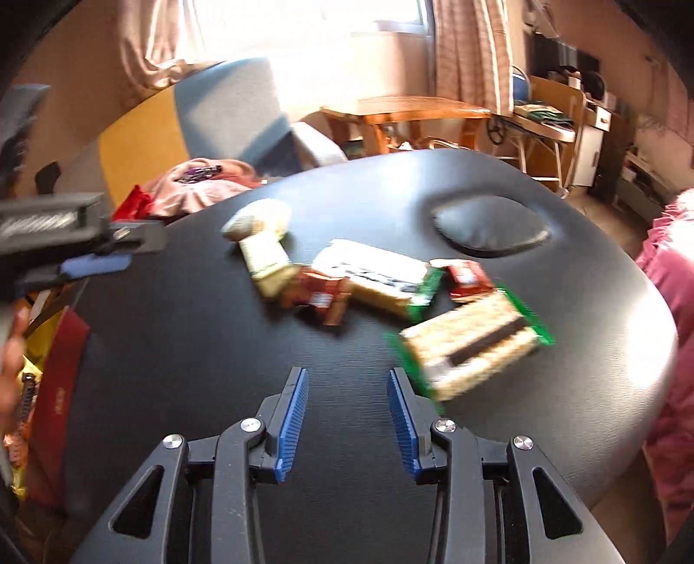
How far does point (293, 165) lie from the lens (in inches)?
34.11

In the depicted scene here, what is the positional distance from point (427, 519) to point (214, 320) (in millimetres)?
235

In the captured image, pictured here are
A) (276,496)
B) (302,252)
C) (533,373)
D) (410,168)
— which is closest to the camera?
(276,496)

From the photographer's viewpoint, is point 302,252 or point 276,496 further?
point 302,252

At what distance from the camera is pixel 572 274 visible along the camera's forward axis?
0.666ft

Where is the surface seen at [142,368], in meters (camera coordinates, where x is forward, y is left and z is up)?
(0.205, 0.203, -0.064)

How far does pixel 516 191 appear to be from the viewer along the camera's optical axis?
31.9cm

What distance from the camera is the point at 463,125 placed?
795 mm

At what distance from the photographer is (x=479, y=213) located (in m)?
0.287

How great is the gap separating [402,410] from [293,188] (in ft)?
1.284

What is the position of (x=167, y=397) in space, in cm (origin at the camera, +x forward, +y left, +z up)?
(18.2, 15.3, -7.9)

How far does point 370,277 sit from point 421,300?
0.146ft

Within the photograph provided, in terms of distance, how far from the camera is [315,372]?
0.601ft

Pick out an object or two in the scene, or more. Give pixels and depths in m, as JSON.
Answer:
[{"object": "brush", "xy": [260, 247], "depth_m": 0.242}, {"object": "red packet", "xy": [321, 294], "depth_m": 0.206}]

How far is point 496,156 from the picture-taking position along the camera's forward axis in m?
1.258

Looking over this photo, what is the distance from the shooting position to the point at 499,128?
1048 millimetres

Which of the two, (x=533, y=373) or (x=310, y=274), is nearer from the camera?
(x=533, y=373)

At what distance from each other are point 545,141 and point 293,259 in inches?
70.44
